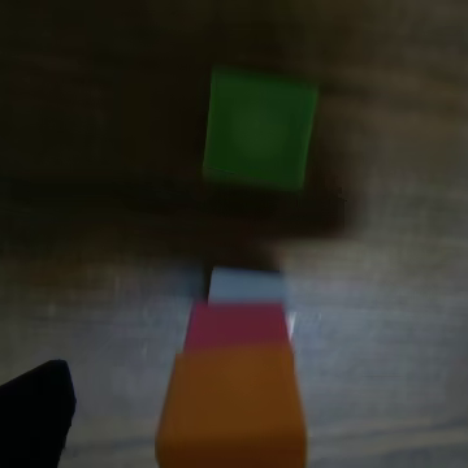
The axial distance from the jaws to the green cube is 3.4 cm.
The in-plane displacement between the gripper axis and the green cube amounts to 0.4 cm to the left and 5.8 cm up.
